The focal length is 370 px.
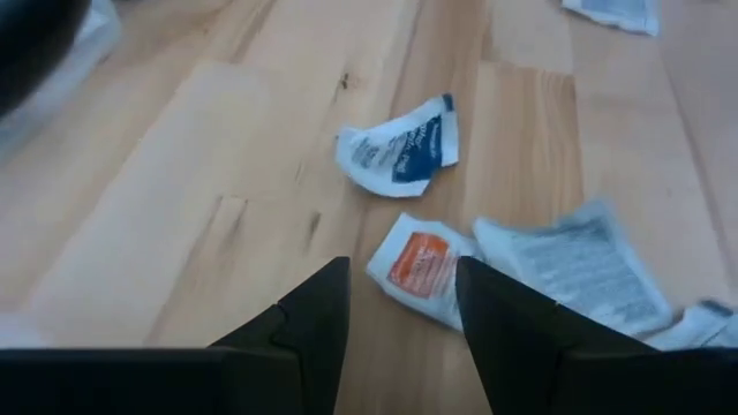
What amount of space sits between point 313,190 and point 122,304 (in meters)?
0.070

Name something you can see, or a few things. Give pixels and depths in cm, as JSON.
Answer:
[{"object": "orange-printed packet", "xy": [418, 264], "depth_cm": 12.1}, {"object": "blue-printed packet", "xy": [399, 145], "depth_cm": 14.3}]

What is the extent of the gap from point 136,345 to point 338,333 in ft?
0.217

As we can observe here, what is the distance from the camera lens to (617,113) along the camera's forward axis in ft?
0.515

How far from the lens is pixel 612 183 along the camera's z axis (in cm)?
13.8

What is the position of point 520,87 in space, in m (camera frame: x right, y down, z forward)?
(0.066, -0.055, 0.166)

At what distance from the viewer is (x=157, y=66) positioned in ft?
0.574

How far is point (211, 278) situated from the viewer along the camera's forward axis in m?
0.119

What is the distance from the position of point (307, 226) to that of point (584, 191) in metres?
0.101

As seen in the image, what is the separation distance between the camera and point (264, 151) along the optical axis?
0.482ft

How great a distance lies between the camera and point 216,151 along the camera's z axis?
0.147 meters

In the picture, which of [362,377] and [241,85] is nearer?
[362,377]

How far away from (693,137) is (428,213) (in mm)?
116

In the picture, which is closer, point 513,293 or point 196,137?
point 513,293

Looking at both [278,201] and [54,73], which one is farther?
[54,73]

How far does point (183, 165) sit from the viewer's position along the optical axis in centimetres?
14.4

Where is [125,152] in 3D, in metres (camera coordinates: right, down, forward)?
(-0.098, -0.023, 0.147)

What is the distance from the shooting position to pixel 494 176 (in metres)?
0.140
